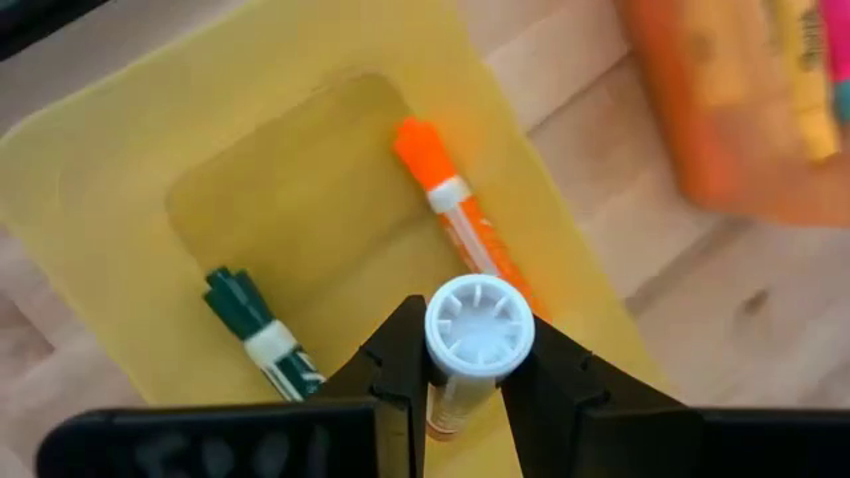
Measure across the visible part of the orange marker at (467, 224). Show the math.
Real size ≈ 1.6 cm
Endpoints: (448, 236), (483, 215)
Size in pixels = √((483 − 448)² + (236 − 215)²) = 41 px
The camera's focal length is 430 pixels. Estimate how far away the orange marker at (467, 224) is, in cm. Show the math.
Distance = focal length × real size / size in pixels = 430 × 1.6 / 41 = 16.8 cm
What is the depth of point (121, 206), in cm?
16.6
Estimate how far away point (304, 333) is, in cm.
18.2
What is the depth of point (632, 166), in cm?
20.7
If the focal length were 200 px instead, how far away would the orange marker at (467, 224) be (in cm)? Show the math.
Distance = focal length × real size / size in pixels = 200 × 1.6 / 41 = 7.8 cm
